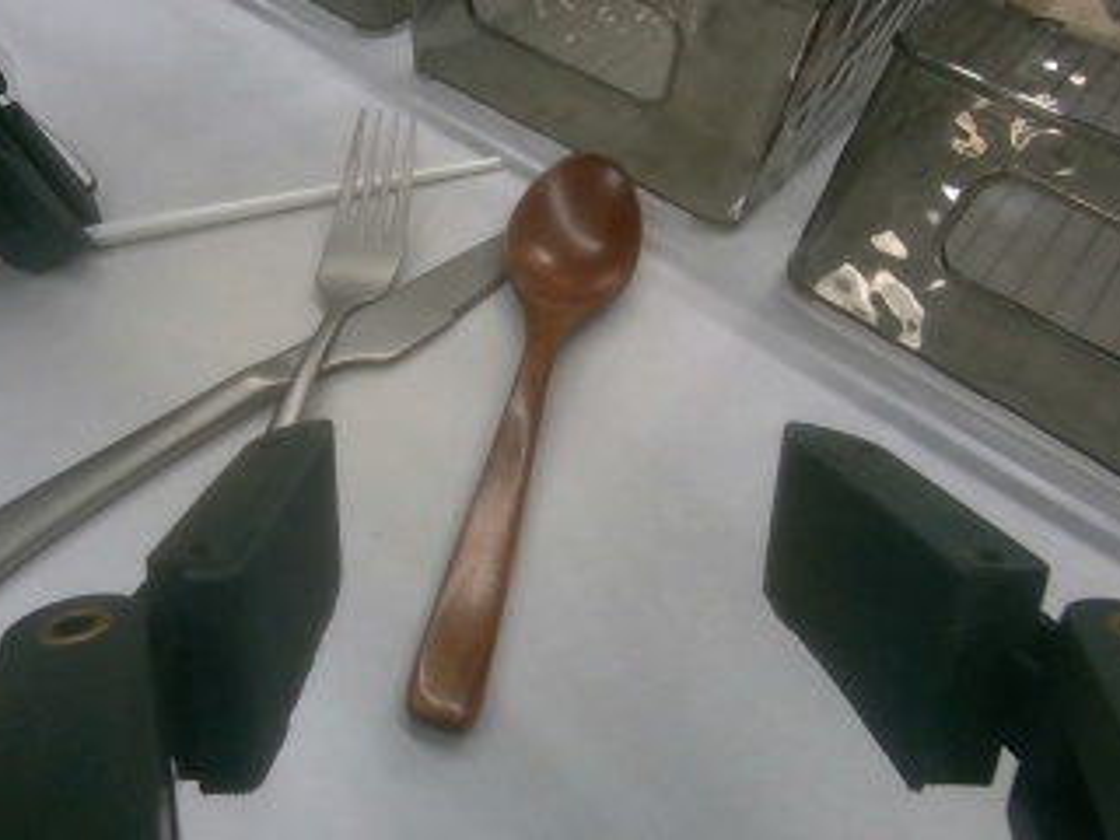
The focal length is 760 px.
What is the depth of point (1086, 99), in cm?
31.7
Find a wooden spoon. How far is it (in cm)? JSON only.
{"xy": [575, 218], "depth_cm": 22.7}
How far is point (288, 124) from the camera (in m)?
0.282
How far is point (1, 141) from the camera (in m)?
0.200
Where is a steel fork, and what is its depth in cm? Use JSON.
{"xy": [369, 218], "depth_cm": 24.6}
